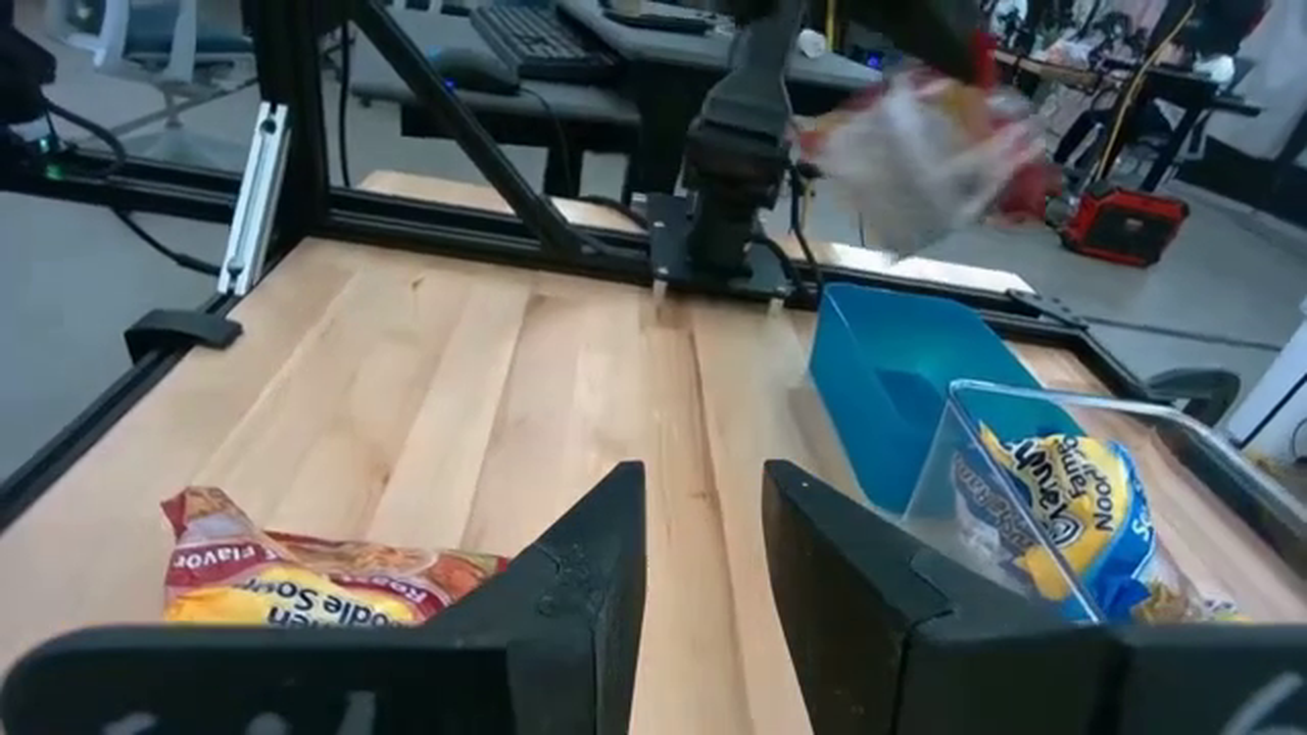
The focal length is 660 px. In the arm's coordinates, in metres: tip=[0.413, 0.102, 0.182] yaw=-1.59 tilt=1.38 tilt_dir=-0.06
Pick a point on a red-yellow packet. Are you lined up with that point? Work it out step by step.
Red-yellow packet: at (252, 574)
Spot straight below the gripper: below the picture
Offset right in the picture: about -0.123 m
Offset up in the picture: about 0.069 m
Picture right, in the arm's axes = (cos(yaw), sin(yaw)) = (cos(-1.59), sin(-1.59)) = (-0.019, -1.000)
Picture up, in the arm's axes = (-sin(yaw), cos(yaw)) = (1.000, -0.019)
Move = offset right * picture right + offset up * picture up = -0.123 * (-0.019, -1.000) + 0.069 * (1.000, -0.019) = (0.071, 0.122) m
Goal = tip + move = (0.413, 0.102) + (0.071, 0.122) = (0.484, 0.224) m
Distance to move = sqrt(0.071^2 + 0.122^2) = 0.141 m
Lined up (within 0.02 m)? 0.141 >= 0.02, so no
